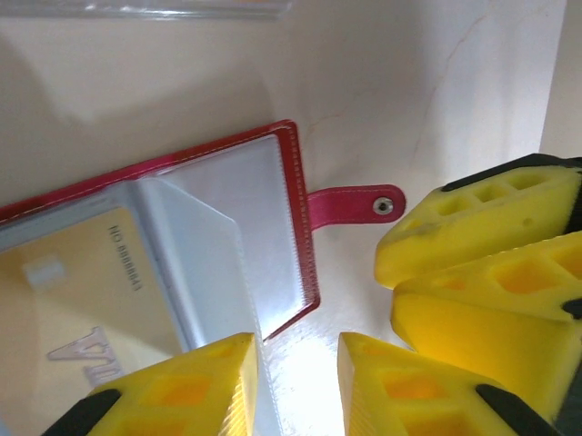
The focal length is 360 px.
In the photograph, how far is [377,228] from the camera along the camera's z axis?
238 mm

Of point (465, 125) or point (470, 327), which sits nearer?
point (470, 327)

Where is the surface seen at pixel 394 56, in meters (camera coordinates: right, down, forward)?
(0.060, -0.093, 0.206)

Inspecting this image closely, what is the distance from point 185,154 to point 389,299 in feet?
0.658

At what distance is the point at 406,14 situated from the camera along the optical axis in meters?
0.205

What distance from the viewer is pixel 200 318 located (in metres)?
0.142

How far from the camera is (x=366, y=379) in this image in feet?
0.220

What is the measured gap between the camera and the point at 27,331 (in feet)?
0.331

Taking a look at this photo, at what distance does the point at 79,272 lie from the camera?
106 millimetres

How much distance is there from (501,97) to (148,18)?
0.329 metres

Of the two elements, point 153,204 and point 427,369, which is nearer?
point 427,369

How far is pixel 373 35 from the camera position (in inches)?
7.46

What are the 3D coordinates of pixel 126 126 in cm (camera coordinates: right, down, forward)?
(-5.4, -3.0, 11.7)

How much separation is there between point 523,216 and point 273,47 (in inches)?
4.45

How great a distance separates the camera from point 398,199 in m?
0.180

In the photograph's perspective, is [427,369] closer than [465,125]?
Yes

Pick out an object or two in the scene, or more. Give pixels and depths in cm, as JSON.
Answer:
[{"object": "gold card", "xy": [73, 300], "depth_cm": 10.7}]

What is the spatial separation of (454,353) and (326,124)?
0.418 ft
